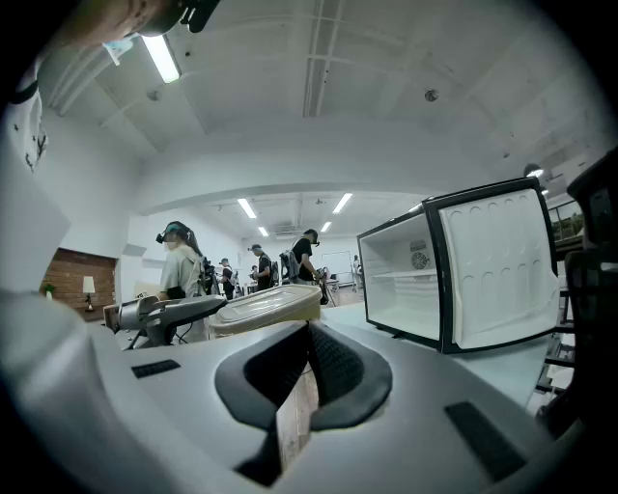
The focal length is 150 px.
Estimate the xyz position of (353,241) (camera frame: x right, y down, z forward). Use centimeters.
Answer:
(152.3, -19.2, 495.0)

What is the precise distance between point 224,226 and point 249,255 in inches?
49.77

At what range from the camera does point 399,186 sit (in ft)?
5.95

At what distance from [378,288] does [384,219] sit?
4304 mm

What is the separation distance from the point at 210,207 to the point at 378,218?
4838 mm

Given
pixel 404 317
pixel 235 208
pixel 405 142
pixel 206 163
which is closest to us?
pixel 404 317

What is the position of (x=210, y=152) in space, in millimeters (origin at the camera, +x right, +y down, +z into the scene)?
(-1352, -1291, 1569)

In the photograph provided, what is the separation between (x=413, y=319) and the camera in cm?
50.2

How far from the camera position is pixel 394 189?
1.86 metres

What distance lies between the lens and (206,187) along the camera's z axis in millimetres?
1519

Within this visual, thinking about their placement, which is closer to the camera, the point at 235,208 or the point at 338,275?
the point at 235,208

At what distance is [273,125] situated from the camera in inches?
67.07

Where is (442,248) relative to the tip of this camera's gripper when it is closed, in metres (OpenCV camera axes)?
(0.363, -0.050, 0.207)

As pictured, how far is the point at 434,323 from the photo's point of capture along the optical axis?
0.41 meters

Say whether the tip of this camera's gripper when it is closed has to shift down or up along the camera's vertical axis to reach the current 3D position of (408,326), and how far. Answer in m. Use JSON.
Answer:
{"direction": "down", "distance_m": 0.253}

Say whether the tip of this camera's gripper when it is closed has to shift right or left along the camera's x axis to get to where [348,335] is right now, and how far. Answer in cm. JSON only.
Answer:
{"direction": "right", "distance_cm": 3.0}

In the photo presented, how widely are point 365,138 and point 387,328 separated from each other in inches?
93.92

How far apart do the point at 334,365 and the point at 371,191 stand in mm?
2208

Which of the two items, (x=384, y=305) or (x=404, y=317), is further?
(x=384, y=305)

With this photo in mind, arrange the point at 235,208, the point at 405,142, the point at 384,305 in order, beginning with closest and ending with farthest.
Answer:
the point at 384,305
the point at 405,142
the point at 235,208

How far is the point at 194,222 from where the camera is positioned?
122.36 inches

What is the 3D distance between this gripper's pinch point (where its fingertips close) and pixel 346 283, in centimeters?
494.3

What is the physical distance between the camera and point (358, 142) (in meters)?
1.79

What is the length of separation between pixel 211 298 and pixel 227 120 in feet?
8.97

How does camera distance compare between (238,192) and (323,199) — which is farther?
(323,199)

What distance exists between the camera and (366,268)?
690 millimetres

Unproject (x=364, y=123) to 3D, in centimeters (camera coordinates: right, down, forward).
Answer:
(86.1, -195.1, 182.7)
